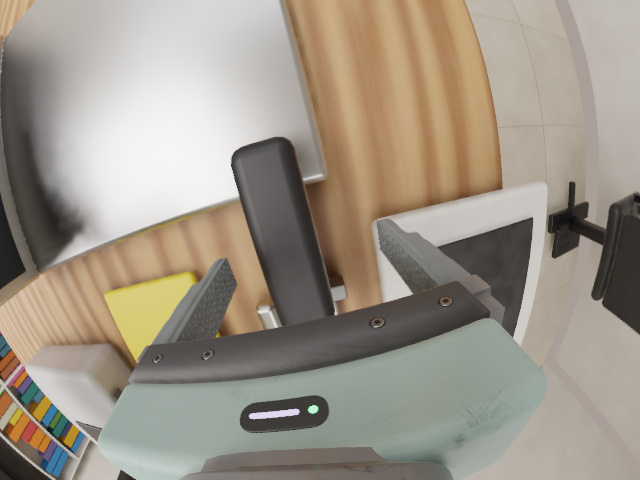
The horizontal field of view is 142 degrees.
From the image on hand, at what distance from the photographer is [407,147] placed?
0.789ft

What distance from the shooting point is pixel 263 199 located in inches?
7.00

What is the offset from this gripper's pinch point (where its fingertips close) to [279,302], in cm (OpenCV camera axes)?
(-2.1, 4.0, 1.6)

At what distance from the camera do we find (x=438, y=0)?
0.180 meters

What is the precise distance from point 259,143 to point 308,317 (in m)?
0.140

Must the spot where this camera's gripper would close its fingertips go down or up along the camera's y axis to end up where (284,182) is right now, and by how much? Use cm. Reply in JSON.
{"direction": "up", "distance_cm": 5.0}

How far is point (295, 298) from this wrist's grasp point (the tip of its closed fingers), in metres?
0.039

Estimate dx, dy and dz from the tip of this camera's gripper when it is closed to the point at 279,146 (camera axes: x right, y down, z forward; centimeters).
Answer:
(-1.6, -7.5, -1.5)

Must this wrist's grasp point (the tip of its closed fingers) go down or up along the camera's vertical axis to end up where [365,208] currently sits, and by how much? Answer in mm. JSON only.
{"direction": "up", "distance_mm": 42}

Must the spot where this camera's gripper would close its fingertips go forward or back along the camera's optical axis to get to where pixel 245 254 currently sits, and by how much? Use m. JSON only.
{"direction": "forward", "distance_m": 0.082}

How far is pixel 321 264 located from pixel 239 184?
0.086 m

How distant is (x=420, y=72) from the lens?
21.3 centimetres

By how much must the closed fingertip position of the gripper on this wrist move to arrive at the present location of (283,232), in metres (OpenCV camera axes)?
(-0.015, -0.016, 0.000)

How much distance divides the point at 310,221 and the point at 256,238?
42 millimetres

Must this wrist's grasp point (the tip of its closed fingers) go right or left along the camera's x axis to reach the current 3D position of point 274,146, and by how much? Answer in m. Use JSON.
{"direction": "left", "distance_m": 0.020}

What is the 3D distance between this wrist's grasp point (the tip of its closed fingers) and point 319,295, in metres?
0.039

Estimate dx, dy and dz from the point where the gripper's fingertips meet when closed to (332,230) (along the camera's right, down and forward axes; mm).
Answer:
(25, -20, 80)

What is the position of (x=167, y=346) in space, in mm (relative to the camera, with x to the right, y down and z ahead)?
(-53, 37, 73)

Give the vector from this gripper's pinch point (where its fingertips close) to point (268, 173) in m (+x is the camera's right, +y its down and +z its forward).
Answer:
(-0.024, -0.057, -0.012)

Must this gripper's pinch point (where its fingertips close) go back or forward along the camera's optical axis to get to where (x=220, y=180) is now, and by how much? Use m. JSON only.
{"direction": "forward", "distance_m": 0.036}
